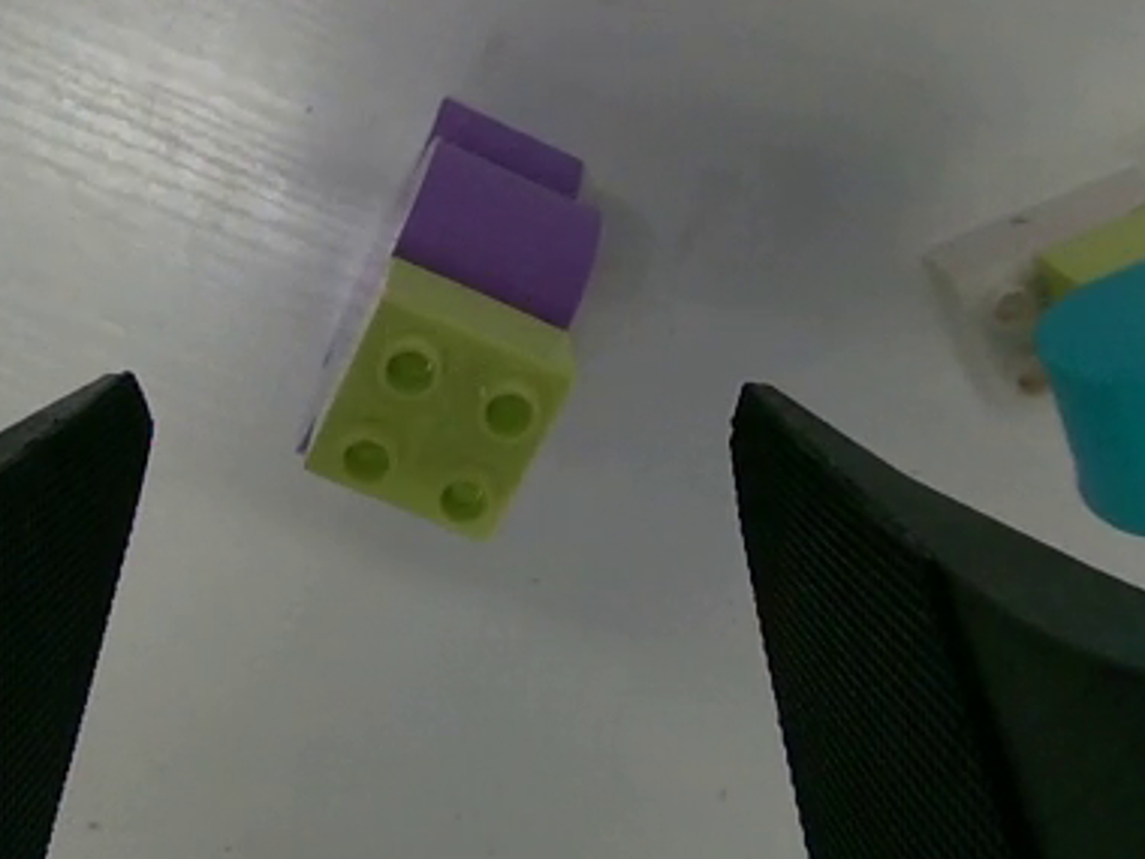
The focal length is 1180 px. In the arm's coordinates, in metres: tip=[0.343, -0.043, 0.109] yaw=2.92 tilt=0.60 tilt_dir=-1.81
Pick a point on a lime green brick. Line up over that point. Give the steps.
Lime green brick: pixel (456, 387)
Where the gripper would land: (440, 326)
Gap right in the image ~ 0.002 m
Gap up in the image ~ -0.010 m
Image right, in the arm's axes = (cos(yaw), sin(yaw)) = (cos(2.92), sin(2.92)) = (-0.976, 0.220)
Image up, in the arm's axes = (-sin(yaw), cos(yaw)) = (-0.220, -0.976)
Move = gap right * image right + gap up * image up = 0.002 * (-0.976, 0.220) + (-0.010) * (-0.220, -0.976) = (0.000, 0.010) m
New position = tip + move = (0.343, -0.043) + (0.000, 0.010) = (0.343, -0.033) m
Distance to move = sqrt(0.000**2 + 0.010**2) = 0.010 m
Already lined up (within 0.02 m)? 0.010 < 0.02, so yes
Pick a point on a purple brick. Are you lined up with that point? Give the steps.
Purple brick: pixel (501, 236)
Where the gripper would land: (440, 326)
Gap right in the image ~ 0.010 m
Gap up in the image ~ 0.007 m
Image right, in the arm's axes = (cos(yaw), sin(yaw)) = (cos(2.92), sin(2.92)) = (-0.976, 0.220)
Image up, in the arm's axes = (-sin(yaw), cos(yaw)) = (-0.220, -0.976)
Move = gap right * image right + gap up * image up = 0.010 * (-0.976, 0.220) + 0.007 * (-0.220, -0.976) = (-0.011, -0.005) m
New position = tip + move = (0.343, -0.043) + (-0.011, -0.005) = (0.332, -0.048) m
Distance to move = sqrt((-0.011)**2 + (-0.005)**2) = 0.012 m
Lined up (within 0.02 m)? 0.012 < 0.02, so yes
